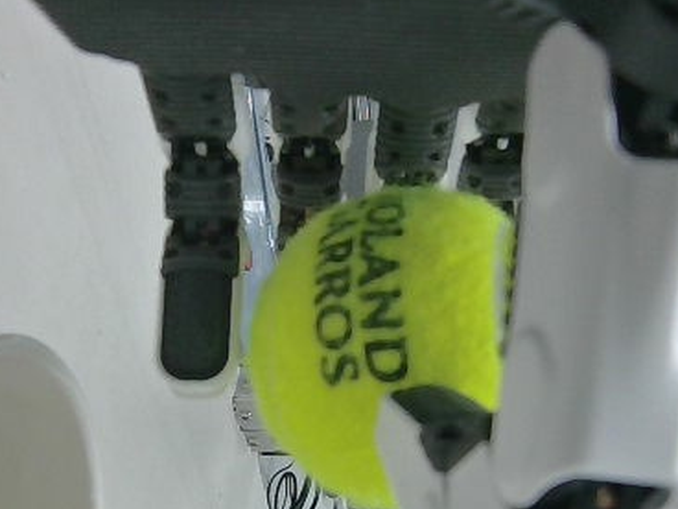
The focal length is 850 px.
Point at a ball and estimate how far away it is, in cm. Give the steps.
Location: (382, 301)
Edge pixels: (359, 506), (394, 189)
Apparent size = sqrt((394 - 359)^2 + (506 - 189)^2) = 319 px
True size: about 5.1 cm
Distance = focal length * true size / apparent size = 850 * 5.1 / 319 = 13.6 cm
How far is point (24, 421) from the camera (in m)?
0.24
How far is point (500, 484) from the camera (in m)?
0.09
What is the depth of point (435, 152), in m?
0.14
